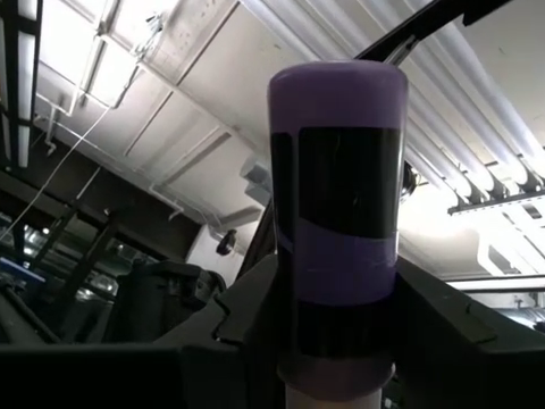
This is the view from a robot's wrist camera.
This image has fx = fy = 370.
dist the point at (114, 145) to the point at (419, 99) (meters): 3.77
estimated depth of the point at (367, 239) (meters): 0.08
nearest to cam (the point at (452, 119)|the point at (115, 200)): point at (452, 119)
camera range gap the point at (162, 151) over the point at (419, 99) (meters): 2.34
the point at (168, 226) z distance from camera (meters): 5.23
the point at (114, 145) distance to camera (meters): 4.53
